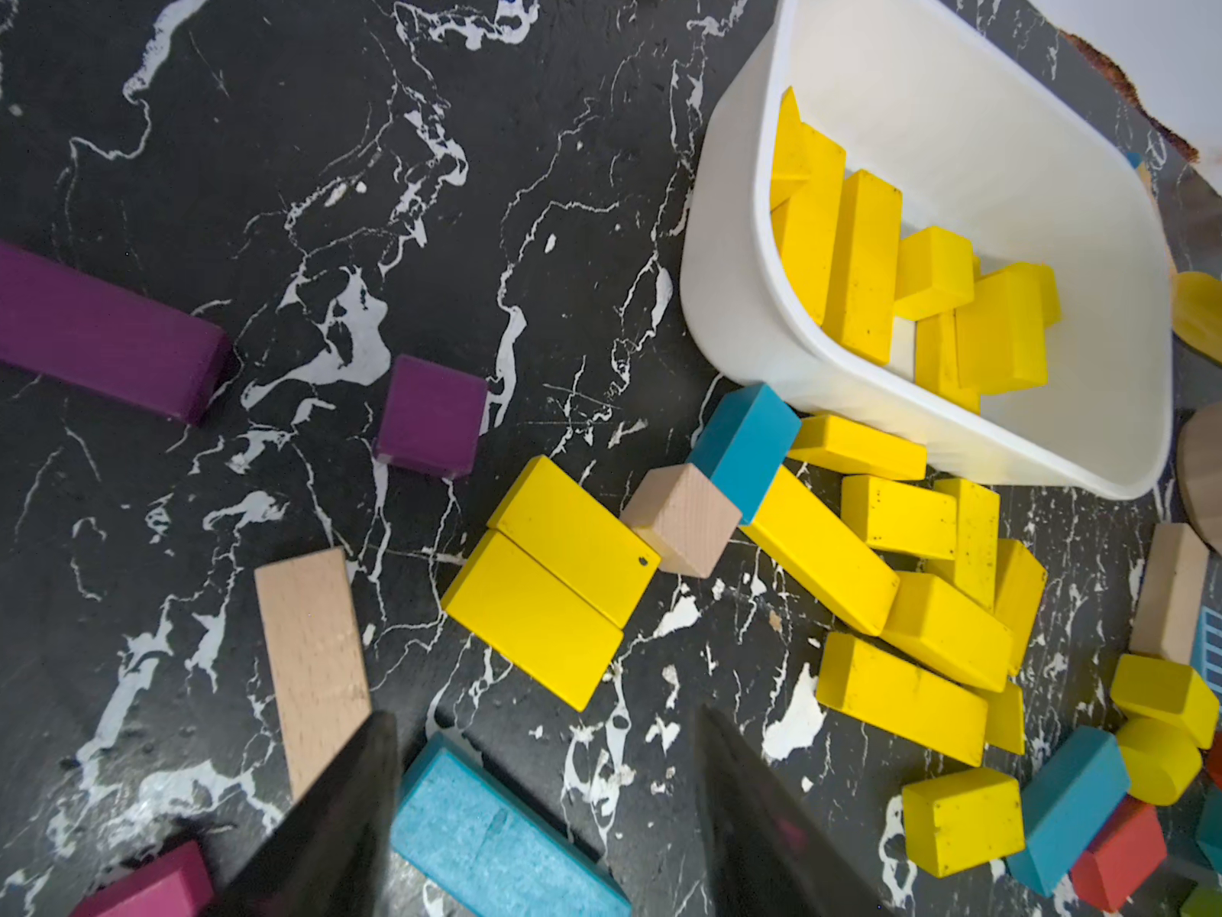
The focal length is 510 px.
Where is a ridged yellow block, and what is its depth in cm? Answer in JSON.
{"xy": [506, 600], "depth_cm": 17.3}
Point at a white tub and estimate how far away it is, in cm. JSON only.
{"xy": [939, 116], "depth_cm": 24.3}
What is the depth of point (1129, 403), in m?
0.23
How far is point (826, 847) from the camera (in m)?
0.07
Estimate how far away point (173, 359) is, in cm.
14.9
